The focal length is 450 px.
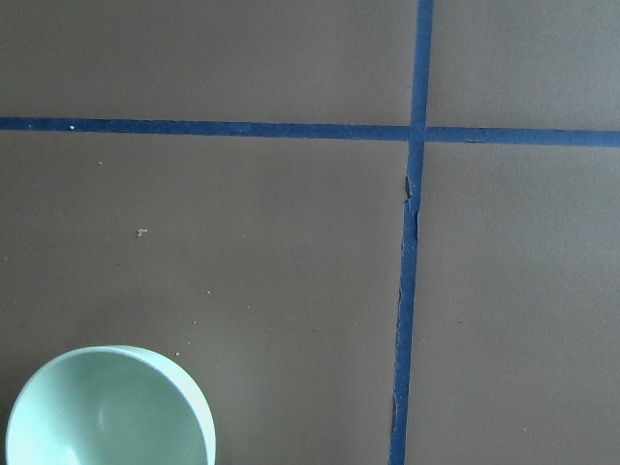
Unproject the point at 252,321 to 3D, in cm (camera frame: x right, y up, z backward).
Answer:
(-4.2, -6.4, -31.6)

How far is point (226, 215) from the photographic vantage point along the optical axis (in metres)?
0.32

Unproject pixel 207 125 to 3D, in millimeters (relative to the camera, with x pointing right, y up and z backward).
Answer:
(-73, 75, -318)

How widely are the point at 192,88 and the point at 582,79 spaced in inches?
10.26

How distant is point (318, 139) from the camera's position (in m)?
0.31

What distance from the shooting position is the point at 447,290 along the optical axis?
0.980ft

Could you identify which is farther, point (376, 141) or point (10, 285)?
point (10, 285)

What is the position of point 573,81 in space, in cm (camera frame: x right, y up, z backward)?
(16.8, 9.6, -28.7)

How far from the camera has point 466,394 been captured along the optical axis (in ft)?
0.98

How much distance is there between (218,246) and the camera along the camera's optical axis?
319 mm

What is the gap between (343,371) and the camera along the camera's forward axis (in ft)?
1.01

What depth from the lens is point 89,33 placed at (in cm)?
32.9

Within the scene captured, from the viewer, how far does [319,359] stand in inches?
12.22

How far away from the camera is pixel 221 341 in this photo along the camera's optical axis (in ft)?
1.05

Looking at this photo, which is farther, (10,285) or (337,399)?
(10,285)

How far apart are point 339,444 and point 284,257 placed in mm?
135

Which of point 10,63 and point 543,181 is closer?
point 543,181

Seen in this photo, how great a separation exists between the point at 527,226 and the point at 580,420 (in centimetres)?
13.1

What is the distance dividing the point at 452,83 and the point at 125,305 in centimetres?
27.8

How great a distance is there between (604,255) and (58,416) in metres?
0.38

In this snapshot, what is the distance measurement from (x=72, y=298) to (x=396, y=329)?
239 mm
